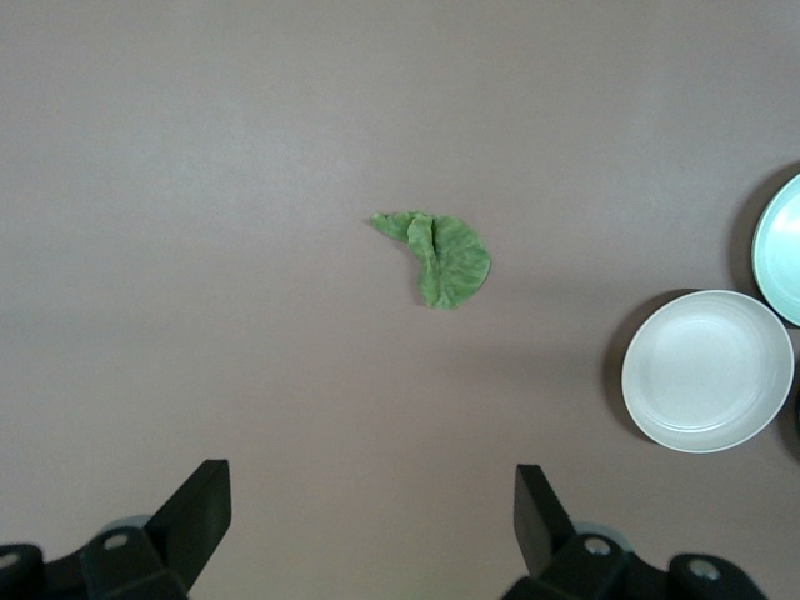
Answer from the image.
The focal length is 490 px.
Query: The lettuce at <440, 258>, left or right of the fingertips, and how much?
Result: 5.2 cm to the right, more or less.
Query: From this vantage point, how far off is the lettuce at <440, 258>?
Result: The depth is 56.2 cm.
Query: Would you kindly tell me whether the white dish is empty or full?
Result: The white dish is empty.
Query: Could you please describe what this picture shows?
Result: A green leaf lies on a plain, greyish-beige surface, with a white dish and part of a pale turquoise one at the right and two black gripper fingers at the bottom.
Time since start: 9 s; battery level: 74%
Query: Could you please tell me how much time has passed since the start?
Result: 9 s have passed since the start.
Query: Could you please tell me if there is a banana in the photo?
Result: No, there is no banana in the photo.
